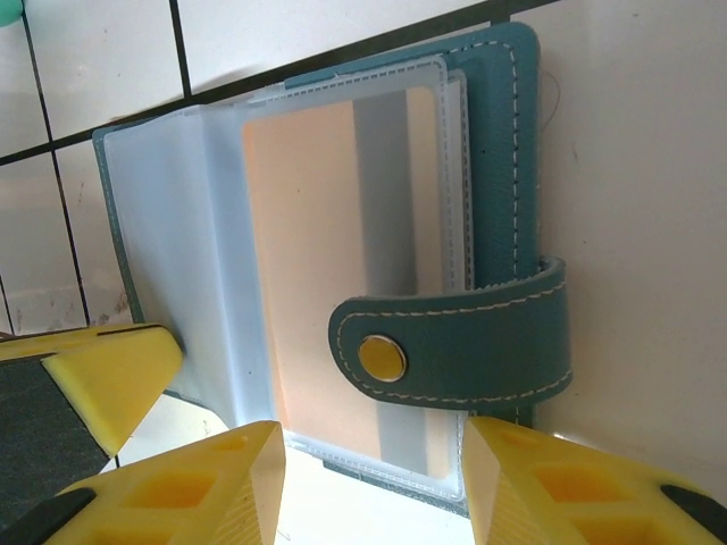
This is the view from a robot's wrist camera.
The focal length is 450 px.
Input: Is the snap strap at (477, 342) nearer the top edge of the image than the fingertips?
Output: yes
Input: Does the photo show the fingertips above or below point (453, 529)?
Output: above
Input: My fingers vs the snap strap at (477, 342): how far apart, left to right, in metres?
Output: right 0.017 metres
